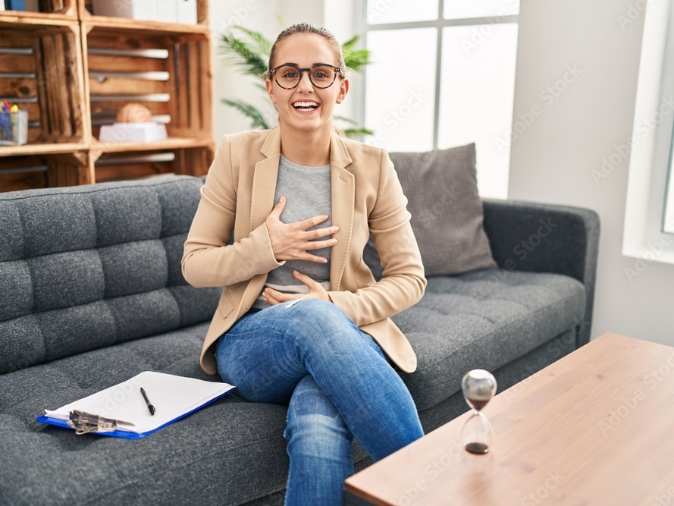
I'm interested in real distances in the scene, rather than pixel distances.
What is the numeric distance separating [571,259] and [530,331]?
1.57 ft

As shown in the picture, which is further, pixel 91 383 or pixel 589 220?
pixel 589 220

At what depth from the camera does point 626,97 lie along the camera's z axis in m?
2.46

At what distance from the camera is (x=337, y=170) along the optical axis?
5.40ft

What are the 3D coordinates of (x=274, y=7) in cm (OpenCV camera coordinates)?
(-32, -126, 340)

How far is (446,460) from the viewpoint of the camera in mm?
1100

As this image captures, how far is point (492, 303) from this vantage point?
7.01 feet

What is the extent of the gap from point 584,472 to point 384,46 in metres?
2.78

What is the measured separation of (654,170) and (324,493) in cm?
201

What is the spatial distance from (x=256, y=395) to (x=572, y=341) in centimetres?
140

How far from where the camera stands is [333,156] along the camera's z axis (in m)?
1.66

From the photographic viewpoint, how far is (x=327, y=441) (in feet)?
3.95

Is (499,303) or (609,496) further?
(499,303)

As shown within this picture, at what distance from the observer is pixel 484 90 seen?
124 inches

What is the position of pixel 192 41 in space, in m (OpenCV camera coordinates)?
(-0.64, -0.93, 2.90)

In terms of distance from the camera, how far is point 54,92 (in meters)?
2.55

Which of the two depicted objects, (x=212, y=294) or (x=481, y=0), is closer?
(x=212, y=294)

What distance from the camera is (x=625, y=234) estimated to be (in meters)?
2.54

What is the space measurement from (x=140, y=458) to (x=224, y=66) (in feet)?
7.73

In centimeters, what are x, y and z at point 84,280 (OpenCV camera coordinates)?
(-67, 7, 176)

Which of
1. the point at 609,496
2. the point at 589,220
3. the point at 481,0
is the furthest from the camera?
the point at 481,0

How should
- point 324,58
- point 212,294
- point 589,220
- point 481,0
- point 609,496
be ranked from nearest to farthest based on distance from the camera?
point 609,496, point 324,58, point 212,294, point 589,220, point 481,0

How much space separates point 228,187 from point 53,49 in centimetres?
135
